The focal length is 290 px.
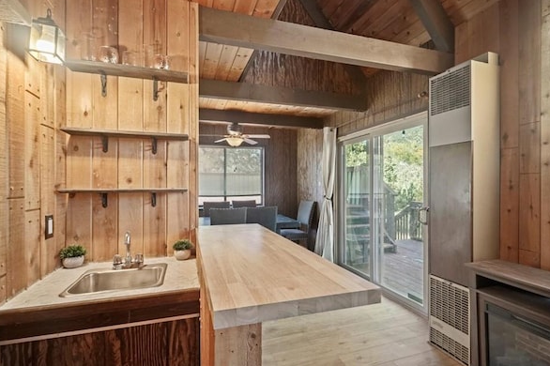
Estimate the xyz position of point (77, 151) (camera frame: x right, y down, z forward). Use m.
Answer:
(-1.19, -0.19, 1.76)

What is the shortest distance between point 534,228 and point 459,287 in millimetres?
665

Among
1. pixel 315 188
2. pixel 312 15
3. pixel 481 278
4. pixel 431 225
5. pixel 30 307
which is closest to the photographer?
pixel 30 307

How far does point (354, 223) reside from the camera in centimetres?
452

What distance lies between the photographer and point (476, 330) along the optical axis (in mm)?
2004

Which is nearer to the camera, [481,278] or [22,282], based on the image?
[22,282]

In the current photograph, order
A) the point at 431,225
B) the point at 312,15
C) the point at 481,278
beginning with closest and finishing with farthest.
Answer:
the point at 481,278
the point at 431,225
the point at 312,15

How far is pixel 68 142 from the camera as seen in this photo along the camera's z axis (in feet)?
5.71

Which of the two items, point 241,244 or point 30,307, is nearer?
point 30,307

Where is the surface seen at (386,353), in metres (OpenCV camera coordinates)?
(0.92, 1.42, 2.38)

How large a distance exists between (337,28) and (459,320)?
358cm

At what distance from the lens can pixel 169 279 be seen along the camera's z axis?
1541 millimetres

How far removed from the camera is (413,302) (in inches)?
126

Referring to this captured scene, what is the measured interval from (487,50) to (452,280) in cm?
186

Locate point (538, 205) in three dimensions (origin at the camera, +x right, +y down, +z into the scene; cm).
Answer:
(181, 16, 196)

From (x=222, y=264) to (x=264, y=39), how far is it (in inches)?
67.6

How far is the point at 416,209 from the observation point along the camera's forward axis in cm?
321

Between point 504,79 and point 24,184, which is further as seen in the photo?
point 504,79

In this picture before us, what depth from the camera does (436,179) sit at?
2445mm

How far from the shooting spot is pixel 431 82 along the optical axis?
2.51 m

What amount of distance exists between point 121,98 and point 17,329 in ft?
4.29

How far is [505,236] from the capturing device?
7.16ft

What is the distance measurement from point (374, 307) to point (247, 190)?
402 centimetres
